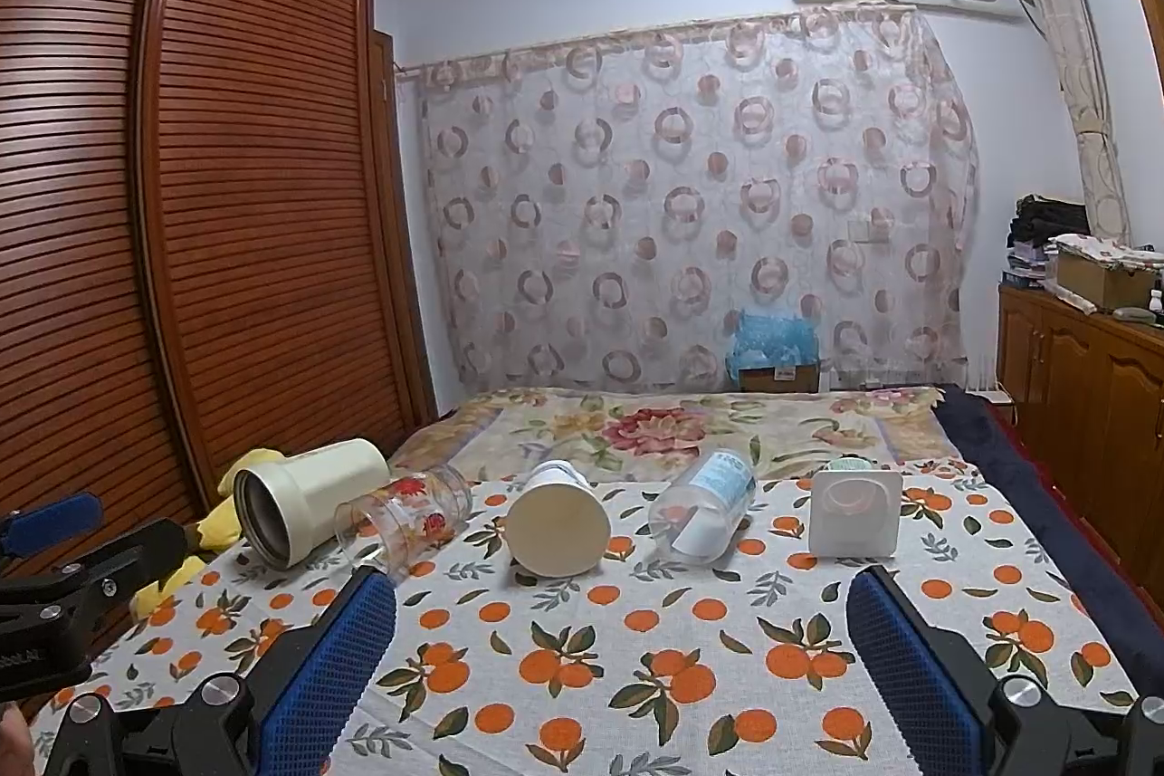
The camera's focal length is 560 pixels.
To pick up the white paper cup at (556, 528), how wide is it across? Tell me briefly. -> Around 0.069 metres, I'd say.
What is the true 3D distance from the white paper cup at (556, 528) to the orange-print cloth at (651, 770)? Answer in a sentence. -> They're about 0.181 metres apart.
